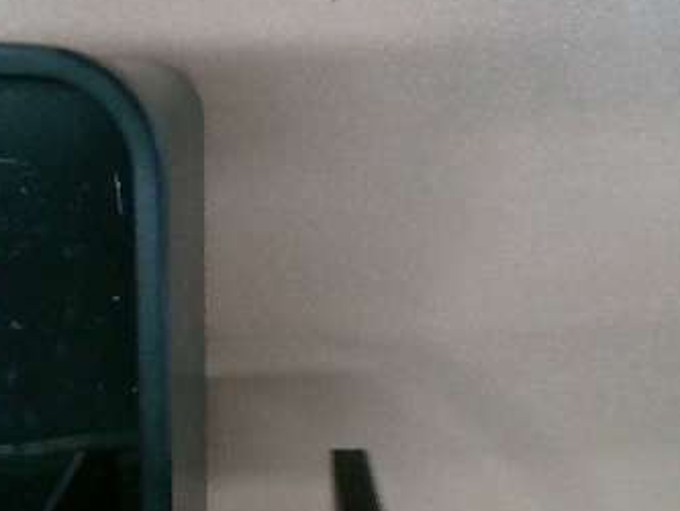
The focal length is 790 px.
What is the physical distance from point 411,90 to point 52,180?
0.088 meters

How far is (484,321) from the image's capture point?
0.696ft

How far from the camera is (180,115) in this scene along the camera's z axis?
0.166 meters

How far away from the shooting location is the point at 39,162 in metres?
0.175

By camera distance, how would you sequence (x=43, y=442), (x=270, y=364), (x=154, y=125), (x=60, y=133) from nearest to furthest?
(x=154, y=125)
(x=60, y=133)
(x=43, y=442)
(x=270, y=364)

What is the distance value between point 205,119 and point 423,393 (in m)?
0.094

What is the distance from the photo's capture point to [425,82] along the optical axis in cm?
19.2

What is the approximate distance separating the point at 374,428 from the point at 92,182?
101 mm

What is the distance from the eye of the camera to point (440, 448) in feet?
0.734

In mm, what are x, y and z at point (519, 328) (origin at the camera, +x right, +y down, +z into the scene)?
(47, 19, 213)

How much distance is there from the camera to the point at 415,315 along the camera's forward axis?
0.211 m

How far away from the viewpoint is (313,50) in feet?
0.619

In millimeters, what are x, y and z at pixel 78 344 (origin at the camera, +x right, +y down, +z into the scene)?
(-63, 21, 188)

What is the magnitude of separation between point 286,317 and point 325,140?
48 mm

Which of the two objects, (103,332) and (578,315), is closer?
(103,332)

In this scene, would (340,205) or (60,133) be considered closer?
(60,133)

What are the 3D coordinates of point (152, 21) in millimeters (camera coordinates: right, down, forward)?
(-45, -56, 184)

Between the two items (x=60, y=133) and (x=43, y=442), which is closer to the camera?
(x=60, y=133)

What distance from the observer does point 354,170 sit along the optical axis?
198 millimetres

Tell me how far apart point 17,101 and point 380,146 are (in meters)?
0.087

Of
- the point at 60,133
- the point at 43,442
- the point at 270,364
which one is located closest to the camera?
the point at 60,133

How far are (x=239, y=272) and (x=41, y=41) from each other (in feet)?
0.249

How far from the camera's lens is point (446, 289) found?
8.22 inches
